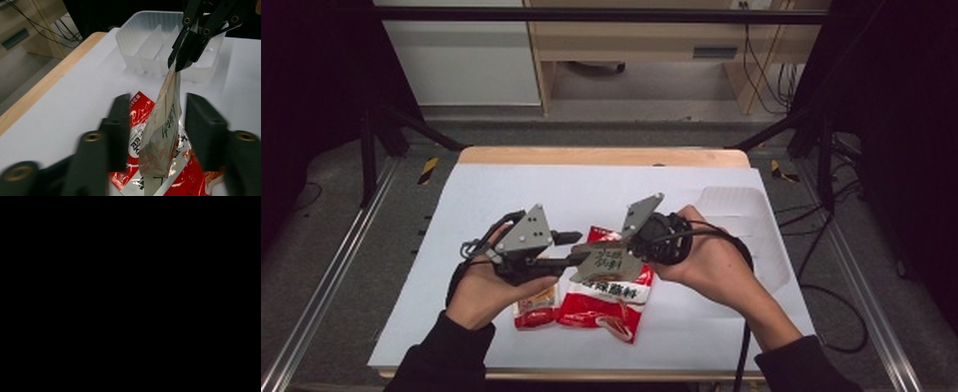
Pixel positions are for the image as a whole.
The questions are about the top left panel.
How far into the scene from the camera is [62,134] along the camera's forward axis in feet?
1.21

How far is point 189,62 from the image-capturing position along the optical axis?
17.3 cm

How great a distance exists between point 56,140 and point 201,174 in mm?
276

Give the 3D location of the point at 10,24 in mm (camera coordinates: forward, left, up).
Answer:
(1279, 840, 511)

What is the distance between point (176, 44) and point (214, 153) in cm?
13.0

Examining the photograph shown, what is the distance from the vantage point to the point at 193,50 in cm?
16.6

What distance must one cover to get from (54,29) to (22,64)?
49.3 cm

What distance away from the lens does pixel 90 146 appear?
6.5cm

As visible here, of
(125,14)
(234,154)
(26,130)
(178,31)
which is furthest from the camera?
(125,14)

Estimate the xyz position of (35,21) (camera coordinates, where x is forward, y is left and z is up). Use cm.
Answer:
(140.8, 73.6, 59.3)

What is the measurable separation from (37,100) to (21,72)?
58.05 inches

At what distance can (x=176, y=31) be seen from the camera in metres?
0.46

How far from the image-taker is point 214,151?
0.07m

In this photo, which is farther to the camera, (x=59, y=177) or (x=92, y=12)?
(x=92, y=12)

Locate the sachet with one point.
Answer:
[163,135]

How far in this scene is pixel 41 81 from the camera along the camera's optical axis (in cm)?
53.6

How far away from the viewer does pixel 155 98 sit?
1.246 ft

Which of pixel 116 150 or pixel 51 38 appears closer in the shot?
pixel 116 150
